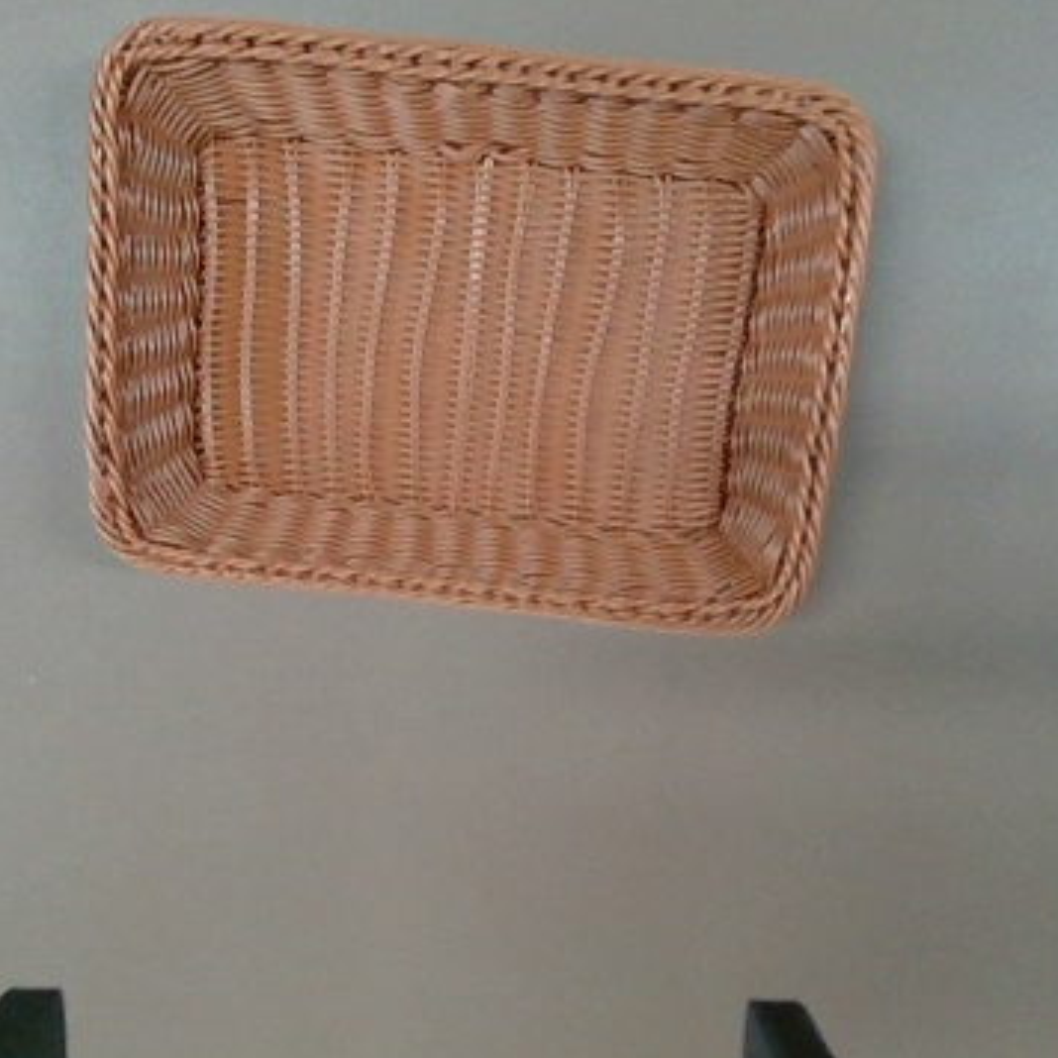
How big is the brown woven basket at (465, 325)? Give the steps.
True span ≈ 34.4 cm
Edge pixels: (92, 287), (845, 365)
Apparent span = √((845 − 92)² + (365 − 287)²) = 757 px
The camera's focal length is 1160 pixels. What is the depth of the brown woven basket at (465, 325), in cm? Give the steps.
Depth = focal length × true span / apparent span = 1160 × 34.4 / 757 = 52.7 cm
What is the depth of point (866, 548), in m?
0.598
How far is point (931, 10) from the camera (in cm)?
53.2
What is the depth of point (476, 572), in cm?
56.7
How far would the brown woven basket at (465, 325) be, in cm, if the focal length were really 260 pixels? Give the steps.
Depth = focal length × true span / apparent span = 260 × 34.4 / 757 = 11.8 cm
